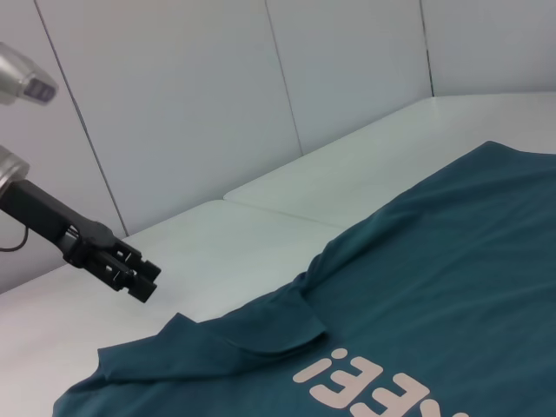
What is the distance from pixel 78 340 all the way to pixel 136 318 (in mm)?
65

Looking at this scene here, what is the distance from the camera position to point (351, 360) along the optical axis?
418 mm

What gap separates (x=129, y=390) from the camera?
45.4cm

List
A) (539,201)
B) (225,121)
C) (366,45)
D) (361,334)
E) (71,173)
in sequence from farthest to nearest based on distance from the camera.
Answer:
(366,45), (225,121), (71,173), (539,201), (361,334)

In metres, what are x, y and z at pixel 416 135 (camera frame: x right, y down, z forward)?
(0.247, -0.137, 0.980)

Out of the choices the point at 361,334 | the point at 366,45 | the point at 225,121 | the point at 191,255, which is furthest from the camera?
the point at 366,45

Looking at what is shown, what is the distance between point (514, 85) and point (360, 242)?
0.670m

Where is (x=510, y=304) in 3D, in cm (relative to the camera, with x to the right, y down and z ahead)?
(18.5, 7.7, 43.2)

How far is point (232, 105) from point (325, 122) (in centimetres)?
22.1

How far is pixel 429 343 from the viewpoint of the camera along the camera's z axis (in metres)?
0.413

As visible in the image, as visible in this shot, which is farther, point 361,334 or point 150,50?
point 150,50

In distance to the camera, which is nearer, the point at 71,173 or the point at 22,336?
the point at 22,336

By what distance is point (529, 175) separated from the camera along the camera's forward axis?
0.665 m

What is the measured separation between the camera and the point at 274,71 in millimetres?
1024

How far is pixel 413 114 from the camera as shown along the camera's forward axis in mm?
1148

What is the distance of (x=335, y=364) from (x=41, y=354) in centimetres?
34.2

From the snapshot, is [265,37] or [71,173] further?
[265,37]

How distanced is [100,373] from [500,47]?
0.958 meters

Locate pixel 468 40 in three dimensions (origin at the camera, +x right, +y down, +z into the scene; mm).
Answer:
(388, -355, 1112)

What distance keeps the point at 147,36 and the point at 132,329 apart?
524 millimetres

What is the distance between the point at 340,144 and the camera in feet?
3.538

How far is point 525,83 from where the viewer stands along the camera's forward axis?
1048 mm

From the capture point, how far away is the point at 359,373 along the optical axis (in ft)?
1.314
